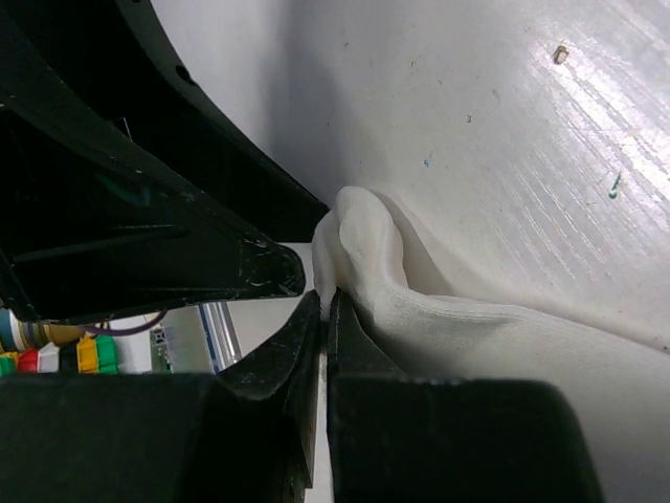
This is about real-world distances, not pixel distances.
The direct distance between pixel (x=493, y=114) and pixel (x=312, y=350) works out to 0.063 m.
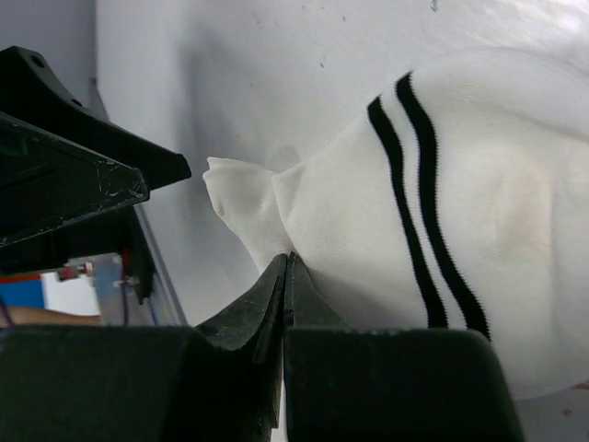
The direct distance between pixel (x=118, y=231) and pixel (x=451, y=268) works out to 0.411 m.
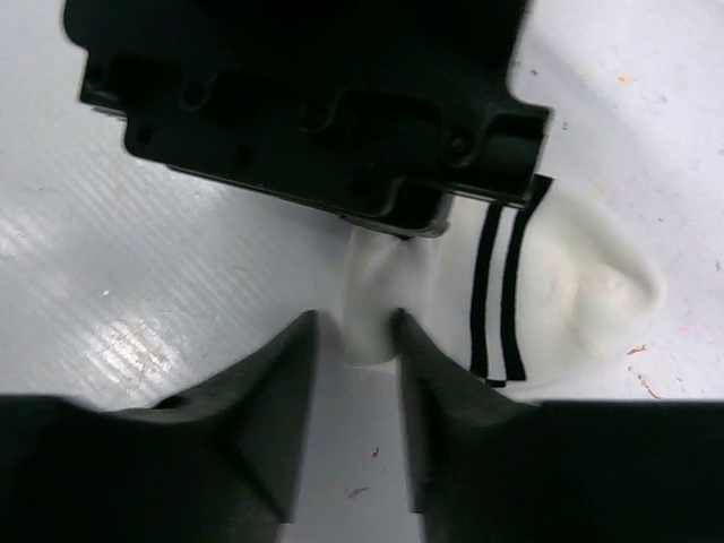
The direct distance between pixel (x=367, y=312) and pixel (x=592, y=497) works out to 0.126 m.
